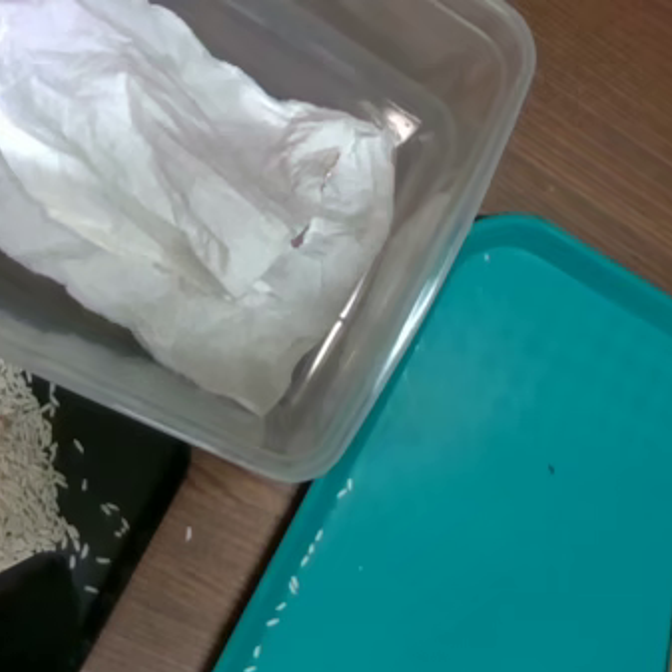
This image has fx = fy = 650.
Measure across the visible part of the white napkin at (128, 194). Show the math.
Actual size ≈ 12.0 cm
Opposite edges: (74, 294), (207, 51)
Size in pixels = sqrt((207 - 74)^2 + (294 - 51)^2) = 277 px
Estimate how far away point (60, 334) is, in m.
0.285
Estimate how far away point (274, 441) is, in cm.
28.8
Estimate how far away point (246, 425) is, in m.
0.293
